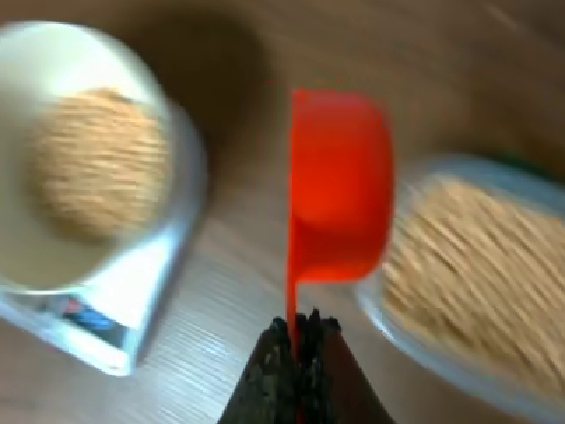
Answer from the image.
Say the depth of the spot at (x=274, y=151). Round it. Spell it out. thirty-five centimetres
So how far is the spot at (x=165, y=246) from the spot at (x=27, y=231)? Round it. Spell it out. ten centimetres
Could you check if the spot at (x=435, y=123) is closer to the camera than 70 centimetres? yes
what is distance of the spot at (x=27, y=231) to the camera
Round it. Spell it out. thirty-three centimetres
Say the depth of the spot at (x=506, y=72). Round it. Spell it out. thirty-one centimetres
